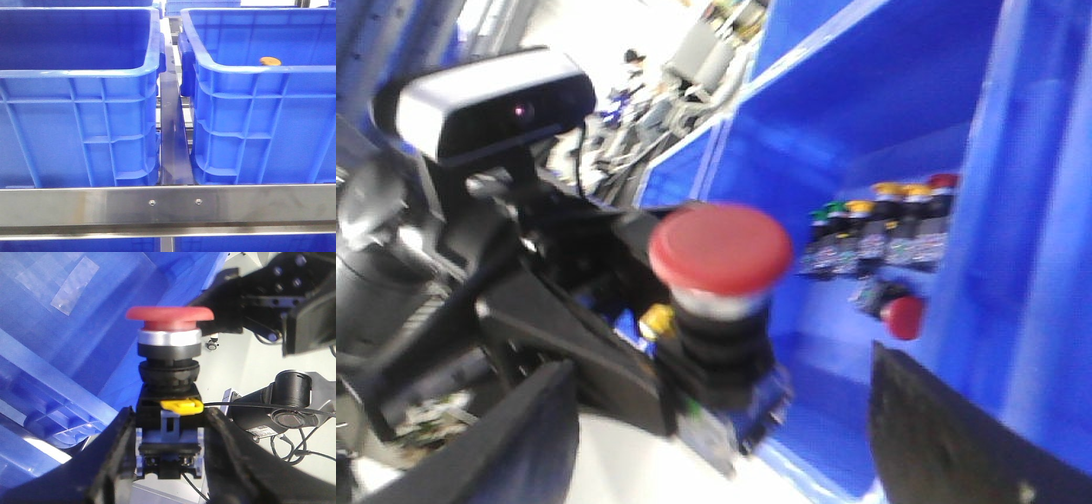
[request] How far is the surface at 227,375 to the red button @ 169,314? Answer in cm.
[reply] 167.6 centimetres
[request] Looking at this photo, what's the depth of the blue box wall @ 58,373? Answer in cm.
[reply] 19.4 centimetres
[request] Pick the farther one: the surface at 43,371 or the surface at 200,441.
[reply] The surface at 43,371
